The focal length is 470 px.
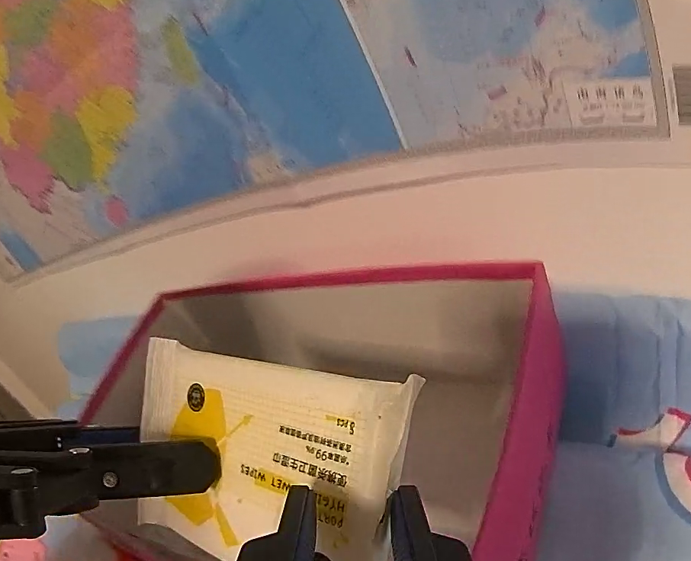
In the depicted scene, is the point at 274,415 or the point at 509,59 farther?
the point at 509,59

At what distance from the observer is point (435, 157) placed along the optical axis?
0.236 m

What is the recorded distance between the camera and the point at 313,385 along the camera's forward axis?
139mm

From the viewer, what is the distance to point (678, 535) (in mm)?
158

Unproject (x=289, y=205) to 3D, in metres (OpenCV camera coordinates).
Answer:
(-0.036, -0.049, 0.302)

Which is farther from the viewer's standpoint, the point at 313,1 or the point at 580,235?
the point at 580,235

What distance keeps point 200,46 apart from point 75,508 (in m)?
0.244

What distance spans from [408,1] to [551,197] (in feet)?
0.384

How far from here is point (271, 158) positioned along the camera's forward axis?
28.2 cm

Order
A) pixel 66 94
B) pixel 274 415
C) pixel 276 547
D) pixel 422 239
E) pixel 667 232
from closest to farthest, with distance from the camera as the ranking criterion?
pixel 276 547 < pixel 274 415 < pixel 667 232 < pixel 422 239 < pixel 66 94

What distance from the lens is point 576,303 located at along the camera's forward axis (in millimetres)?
233

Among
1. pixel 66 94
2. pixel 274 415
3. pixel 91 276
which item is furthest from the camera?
pixel 91 276

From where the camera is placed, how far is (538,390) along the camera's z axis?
174 millimetres

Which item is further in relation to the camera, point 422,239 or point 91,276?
point 91,276

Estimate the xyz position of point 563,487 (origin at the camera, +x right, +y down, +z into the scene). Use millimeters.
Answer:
(115, 103, 208)

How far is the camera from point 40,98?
1.064ft

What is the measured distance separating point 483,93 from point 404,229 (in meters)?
0.099

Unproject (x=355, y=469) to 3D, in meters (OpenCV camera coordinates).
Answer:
(0.003, 0.050, 0.118)

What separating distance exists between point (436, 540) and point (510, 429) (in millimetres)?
68

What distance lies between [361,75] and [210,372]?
159 millimetres

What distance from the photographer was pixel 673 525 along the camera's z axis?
0.163m

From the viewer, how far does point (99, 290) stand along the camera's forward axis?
514 mm

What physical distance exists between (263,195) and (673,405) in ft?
0.927
